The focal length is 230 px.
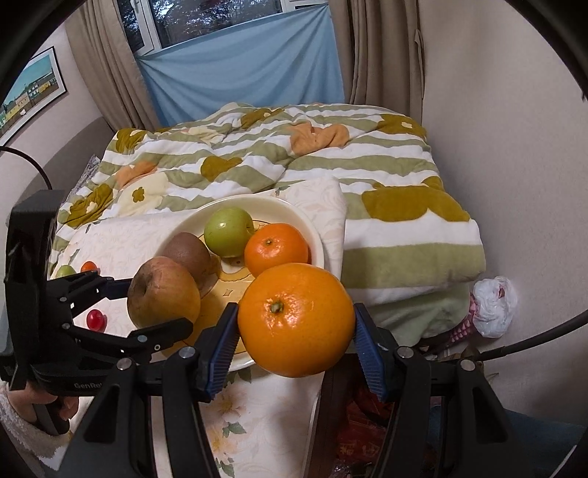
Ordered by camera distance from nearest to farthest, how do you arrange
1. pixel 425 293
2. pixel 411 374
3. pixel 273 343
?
1. pixel 411 374
2. pixel 273 343
3. pixel 425 293

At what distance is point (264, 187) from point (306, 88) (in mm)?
986

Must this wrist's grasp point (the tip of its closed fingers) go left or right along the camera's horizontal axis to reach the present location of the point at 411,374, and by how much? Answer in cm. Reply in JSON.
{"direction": "right", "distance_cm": 3.8}

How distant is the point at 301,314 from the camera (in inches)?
3.47

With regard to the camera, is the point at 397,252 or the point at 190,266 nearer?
the point at 190,266

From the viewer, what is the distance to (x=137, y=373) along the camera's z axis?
61 millimetres

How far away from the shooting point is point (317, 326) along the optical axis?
3.43 inches

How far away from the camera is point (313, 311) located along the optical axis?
89mm

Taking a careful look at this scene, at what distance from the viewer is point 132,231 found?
0.328 m

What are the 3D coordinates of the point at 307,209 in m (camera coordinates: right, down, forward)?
(0.016, -0.052, 0.271)

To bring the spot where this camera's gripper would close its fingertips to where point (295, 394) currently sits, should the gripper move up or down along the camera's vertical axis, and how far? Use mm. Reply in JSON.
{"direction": "down", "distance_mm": 76}

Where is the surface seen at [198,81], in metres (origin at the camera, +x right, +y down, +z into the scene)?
(-0.635, -1.132, 1.083)

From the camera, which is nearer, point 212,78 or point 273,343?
point 273,343

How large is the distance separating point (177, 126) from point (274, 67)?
0.711m

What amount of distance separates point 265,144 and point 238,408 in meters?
0.703

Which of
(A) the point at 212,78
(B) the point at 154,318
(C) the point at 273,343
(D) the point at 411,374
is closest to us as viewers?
(D) the point at 411,374

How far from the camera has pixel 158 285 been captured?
0.154m

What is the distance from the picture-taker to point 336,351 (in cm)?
9.0

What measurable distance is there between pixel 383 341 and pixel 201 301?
192mm

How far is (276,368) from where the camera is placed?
0.093 meters

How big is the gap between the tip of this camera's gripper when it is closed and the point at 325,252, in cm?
10.4

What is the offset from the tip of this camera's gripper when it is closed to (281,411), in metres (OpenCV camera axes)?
(-0.011, 0.091, 0.018)

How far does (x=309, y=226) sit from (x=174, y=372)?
0.176 m

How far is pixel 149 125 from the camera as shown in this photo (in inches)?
46.26

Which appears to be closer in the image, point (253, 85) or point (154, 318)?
point (154, 318)

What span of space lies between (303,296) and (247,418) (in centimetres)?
14.2

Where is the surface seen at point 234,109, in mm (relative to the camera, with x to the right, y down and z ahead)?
(-328, -786, 1034)
